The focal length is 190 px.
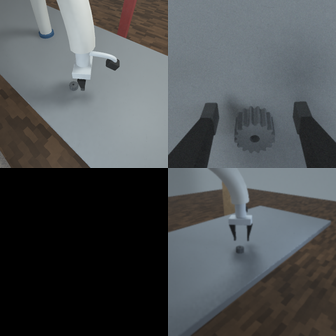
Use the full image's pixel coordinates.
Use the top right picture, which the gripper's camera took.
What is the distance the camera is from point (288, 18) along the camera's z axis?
0.136 m

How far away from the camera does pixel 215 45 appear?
0.147 meters

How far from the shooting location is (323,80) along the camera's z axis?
0.164m

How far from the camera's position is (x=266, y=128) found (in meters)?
0.162

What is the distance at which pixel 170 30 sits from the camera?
0.460ft

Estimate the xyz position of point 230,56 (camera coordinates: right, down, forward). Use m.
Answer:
(-0.018, -0.022, 0.152)

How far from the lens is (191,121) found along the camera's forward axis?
0.188 m

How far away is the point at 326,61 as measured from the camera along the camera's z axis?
0.508 ft

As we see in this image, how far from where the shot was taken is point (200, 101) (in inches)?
6.90

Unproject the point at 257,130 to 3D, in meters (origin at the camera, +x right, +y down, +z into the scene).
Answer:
(0.005, 0.038, 0.164)
